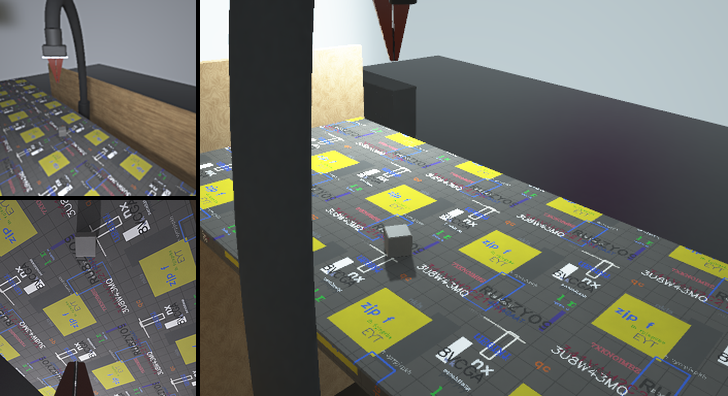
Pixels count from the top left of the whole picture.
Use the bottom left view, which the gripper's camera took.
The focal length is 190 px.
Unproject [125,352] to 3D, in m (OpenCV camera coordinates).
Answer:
(0.071, 0.146, 0.515)

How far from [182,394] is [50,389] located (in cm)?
40.5

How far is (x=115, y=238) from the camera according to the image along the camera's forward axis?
0.367 meters

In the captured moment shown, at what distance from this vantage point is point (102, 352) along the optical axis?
51.3cm

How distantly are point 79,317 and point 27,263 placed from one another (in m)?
0.169

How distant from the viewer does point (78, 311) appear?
44.6 centimetres

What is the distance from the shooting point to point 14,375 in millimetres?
1921

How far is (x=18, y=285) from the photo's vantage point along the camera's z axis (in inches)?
16.12

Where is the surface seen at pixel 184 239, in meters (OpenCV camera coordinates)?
(0.161, -0.110, 0.372)

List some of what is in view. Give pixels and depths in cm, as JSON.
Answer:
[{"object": "cube", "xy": [85, 244], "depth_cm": 33.4}]

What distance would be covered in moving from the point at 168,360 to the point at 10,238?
488 mm

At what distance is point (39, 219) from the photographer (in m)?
0.345

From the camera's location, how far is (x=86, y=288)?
0.418 metres

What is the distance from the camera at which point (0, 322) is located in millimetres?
457
